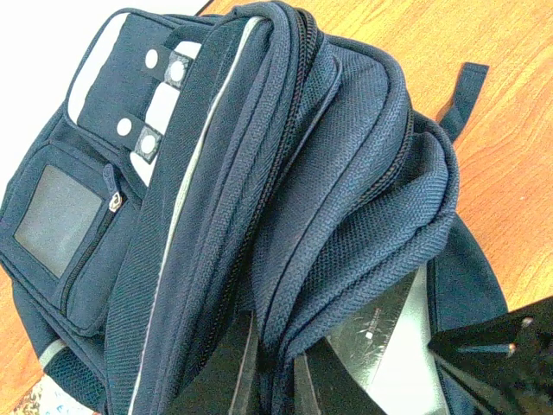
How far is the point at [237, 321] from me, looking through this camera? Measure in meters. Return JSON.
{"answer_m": 0.083}
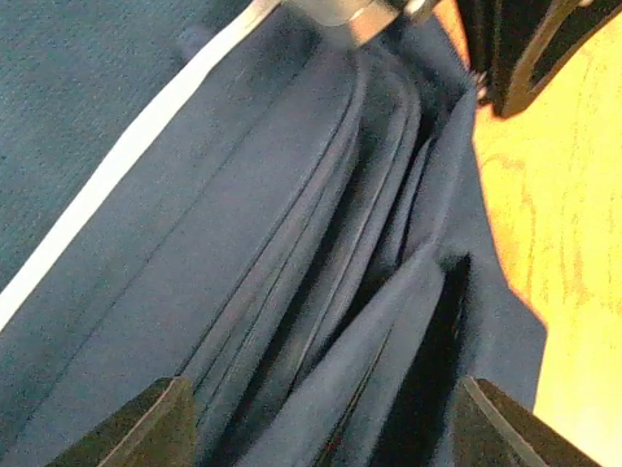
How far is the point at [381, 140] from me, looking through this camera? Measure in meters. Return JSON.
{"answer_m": 0.161}
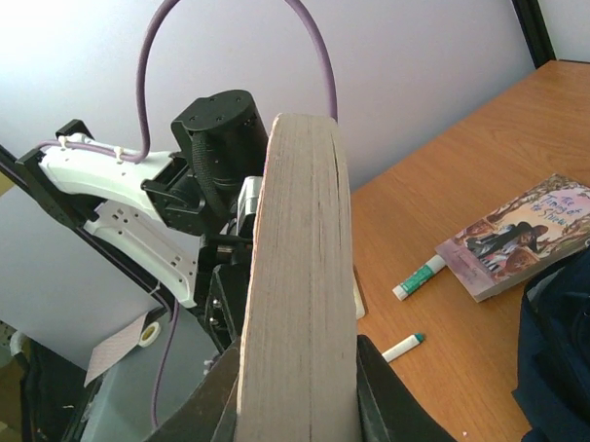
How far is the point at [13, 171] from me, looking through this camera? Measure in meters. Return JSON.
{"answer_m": 0.764}
